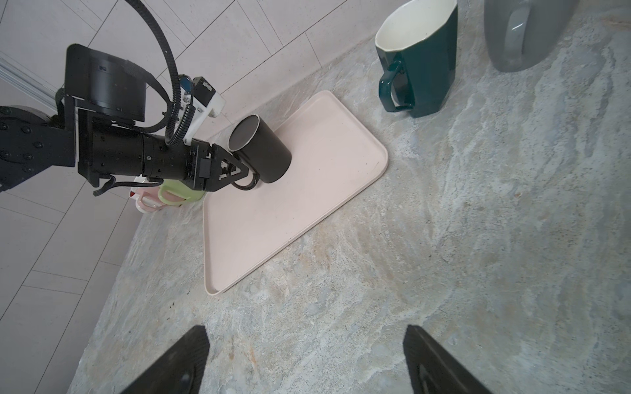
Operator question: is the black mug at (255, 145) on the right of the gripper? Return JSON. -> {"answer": false}
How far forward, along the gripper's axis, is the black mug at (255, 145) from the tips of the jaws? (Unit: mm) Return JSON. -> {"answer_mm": 334}
